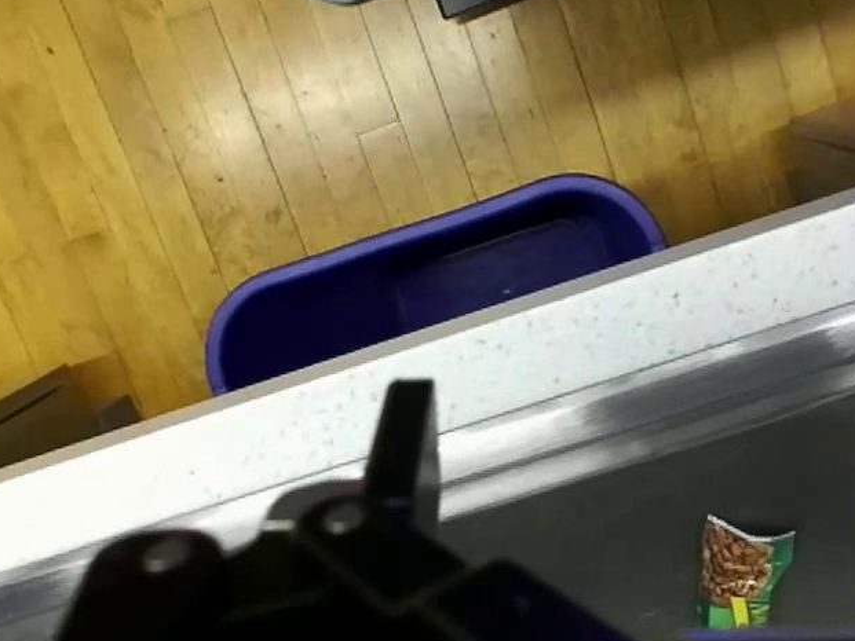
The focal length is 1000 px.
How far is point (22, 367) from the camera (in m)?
1.381
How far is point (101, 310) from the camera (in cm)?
136.0
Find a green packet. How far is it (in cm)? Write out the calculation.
Pixel: (745, 559)
Opposite edges: (701, 570), (775, 584)
Span in the image = √((775 − 701)² + (584 − 570)²) = 75 px
True span ≈ 4.2 cm
Depth = focal length × true span / span in the image = 1000 × 4.2 / 75 = 56.0 cm
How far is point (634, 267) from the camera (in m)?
0.433
